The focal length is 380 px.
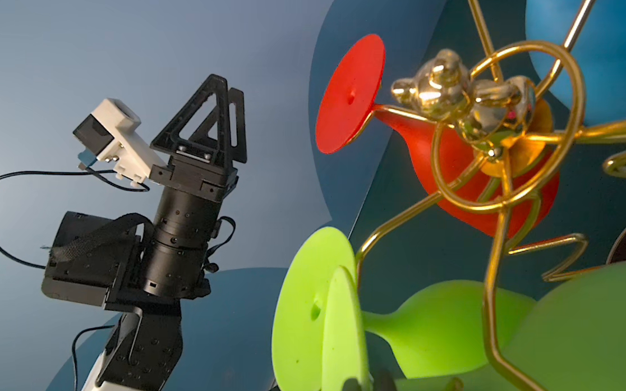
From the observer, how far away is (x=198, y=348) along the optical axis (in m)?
0.81

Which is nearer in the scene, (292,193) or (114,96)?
(114,96)

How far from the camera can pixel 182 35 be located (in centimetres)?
65.6

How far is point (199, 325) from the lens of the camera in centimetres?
79.3

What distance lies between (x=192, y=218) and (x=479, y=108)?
12.31 inches

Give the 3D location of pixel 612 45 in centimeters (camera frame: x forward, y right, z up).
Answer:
(18.9, 16.8, 7.8)

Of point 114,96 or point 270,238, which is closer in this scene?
point 114,96

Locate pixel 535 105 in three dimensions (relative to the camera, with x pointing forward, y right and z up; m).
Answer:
(0.131, 0.084, 0.032)

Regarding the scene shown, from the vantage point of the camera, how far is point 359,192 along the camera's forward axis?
0.84 metres

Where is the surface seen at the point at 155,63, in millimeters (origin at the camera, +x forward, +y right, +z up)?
(654, -253, 205)

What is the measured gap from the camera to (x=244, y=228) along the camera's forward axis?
0.77 metres

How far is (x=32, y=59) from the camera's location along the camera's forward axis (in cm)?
60.5

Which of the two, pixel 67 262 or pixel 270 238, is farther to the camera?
pixel 270 238

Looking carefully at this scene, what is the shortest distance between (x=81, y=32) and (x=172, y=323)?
0.46m

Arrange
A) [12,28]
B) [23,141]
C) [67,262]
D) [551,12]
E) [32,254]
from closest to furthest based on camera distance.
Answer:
[551,12], [67,262], [12,28], [23,141], [32,254]

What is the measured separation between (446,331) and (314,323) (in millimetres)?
79

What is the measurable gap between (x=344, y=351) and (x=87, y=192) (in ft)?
2.23

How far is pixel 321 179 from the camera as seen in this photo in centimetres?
80.1

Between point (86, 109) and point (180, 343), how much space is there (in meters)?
0.41

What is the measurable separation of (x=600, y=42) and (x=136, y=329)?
431 millimetres

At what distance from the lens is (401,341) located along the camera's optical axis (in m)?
0.21

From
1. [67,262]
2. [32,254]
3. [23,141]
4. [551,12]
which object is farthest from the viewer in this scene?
[32,254]

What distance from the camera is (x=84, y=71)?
628mm
